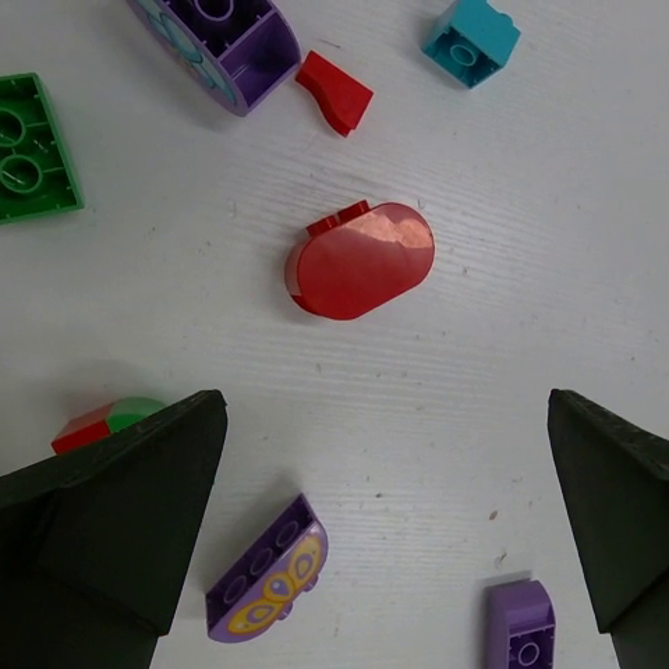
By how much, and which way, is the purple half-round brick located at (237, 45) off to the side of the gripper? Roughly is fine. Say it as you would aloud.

left: five centimetres

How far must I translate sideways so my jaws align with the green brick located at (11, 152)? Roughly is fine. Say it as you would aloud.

left: thirteen centimetres

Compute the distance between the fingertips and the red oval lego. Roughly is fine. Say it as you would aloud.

nine centimetres

